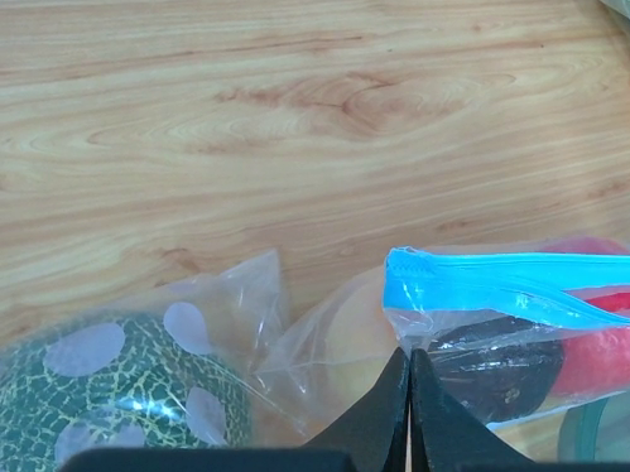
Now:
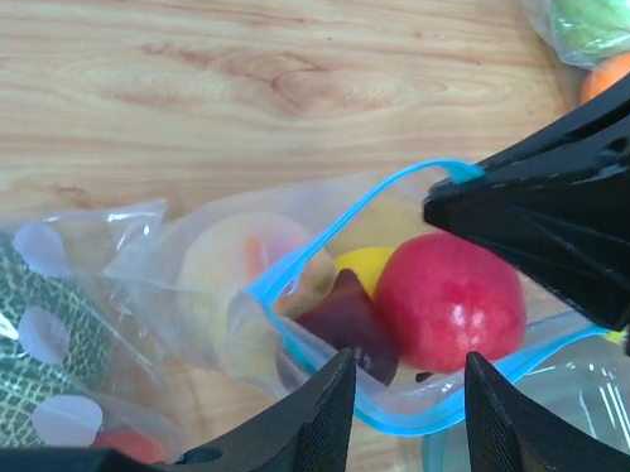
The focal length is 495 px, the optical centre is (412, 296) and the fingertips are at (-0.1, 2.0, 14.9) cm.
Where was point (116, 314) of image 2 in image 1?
[255, 378]
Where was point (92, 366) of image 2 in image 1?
[246, 436]
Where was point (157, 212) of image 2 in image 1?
[268, 265]
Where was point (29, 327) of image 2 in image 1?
[193, 410]
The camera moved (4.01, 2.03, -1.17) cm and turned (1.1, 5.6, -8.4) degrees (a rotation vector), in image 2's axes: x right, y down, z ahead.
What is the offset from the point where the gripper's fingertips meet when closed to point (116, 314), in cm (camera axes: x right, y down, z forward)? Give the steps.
Same point in image 1: (255, 378)
Lens distortion: small
Corrected for the turn = (255, 378) rotated by (-1.1, -5.6, 8.4) degrees = (188, 363)
Parallax in x = 188 - 116 = 72 px
Pixels from centre = 188 - 412 = -224 px
Depth = (focal length * move right - pixels from centre * move ahead) / parallax = (495 * 4.01 - (-224) * (-1.17)) / 72 = (1984.95 - 262.08) / 72 = 1722.87 / 72 = 23.9 cm
Right of the camera ~ -14.5 cm
Down from the camera ~ 0.9 cm
From the fingertips = (right, down, depth) - fingertips = (-14.5, 0.9, 23.9) - (-0.1, 2.0, 14.9) = (-14.4, -1.1, 9.0) cm
Between the fingers? no
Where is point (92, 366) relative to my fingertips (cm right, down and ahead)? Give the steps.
Same point in image 1: (246, 436)
Lens distortion: small
Corrected for the turn = (246, 436) rotated by (-1.1, -5.6, 8.4) degrees = (169, 422)
Parallax in x = 169 - 92 = 77 px
Pixels from centre = 169 - 412 = -243 px
Depth = (focal length * move right - pixels from centre * move ahead) / parallax = (495 * 4.01 - (-243) * (-1.17)) / 77 = (1984.95 - 284.31) / 77 = 1700.64 / 77 = 22.1 cm
Right of the camera ~ -14.5 cm
Down from the camera ~ 3.2 cm
From the fingertips = (right, down, depth) - fingertips = (-14.5, 3.2, 22.1) - (-0.1, 2.0, 14.9) = (-14.4, 1.2, 7.2) cm
Between the fingers? no
